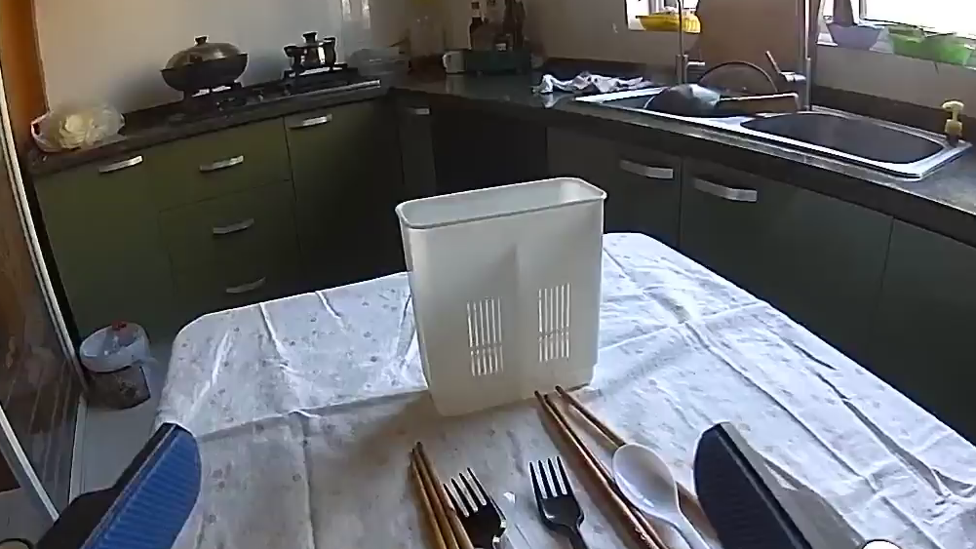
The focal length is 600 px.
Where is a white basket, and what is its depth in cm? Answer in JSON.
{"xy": [502, 265], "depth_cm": 41.1}
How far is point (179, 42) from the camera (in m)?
2.13
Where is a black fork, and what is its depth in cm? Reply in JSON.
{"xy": [551, 486], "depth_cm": 37.1}
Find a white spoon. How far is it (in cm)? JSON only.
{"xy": [644, 477], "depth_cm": 36.2}
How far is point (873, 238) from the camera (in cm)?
66.4
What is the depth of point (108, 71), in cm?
202.8
